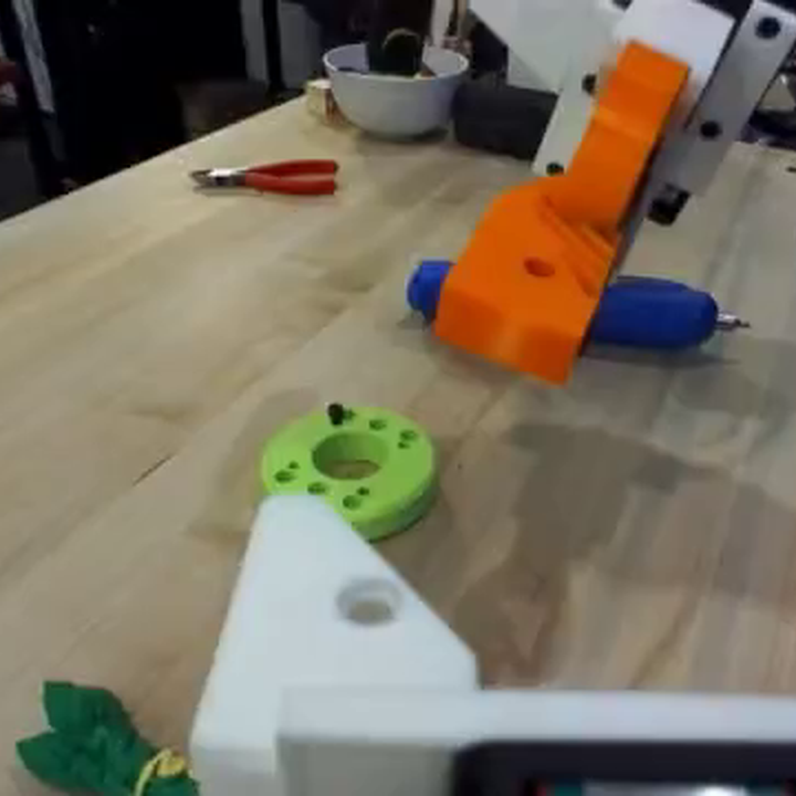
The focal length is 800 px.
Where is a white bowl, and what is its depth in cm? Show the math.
Location: (394, 107)
Edge pixels: (331, 89), (453, 93)
Size in the image = sqrt((453 - 331)^2 + (93 - 89)^2) = 122 px
True size: about 12.5 cm
Depth = focal length * true size / size in the image = 800 * 12.5 / 122 = 82.0 cm
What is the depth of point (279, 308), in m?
0.565
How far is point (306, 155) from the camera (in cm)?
81.3
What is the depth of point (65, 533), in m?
0.384
